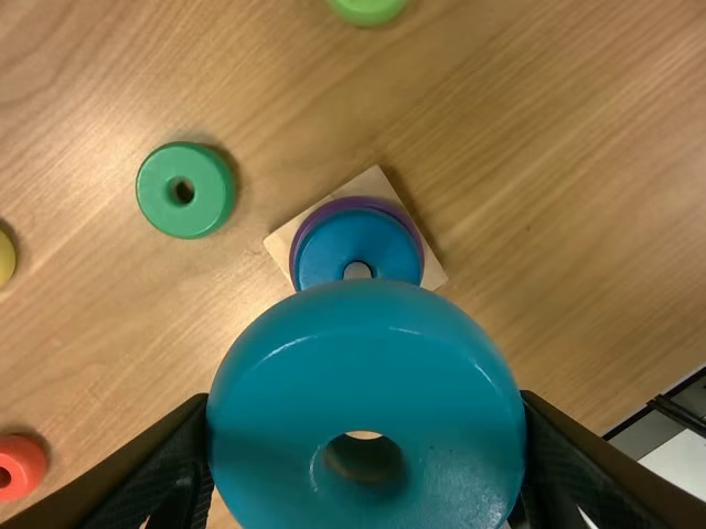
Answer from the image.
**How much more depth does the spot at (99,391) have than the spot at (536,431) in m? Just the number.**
0.231

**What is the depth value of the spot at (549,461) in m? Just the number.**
0.063

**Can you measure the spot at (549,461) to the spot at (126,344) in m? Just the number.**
0.296

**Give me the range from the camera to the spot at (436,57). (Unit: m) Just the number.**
0.261

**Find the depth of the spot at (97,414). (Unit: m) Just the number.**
0.302

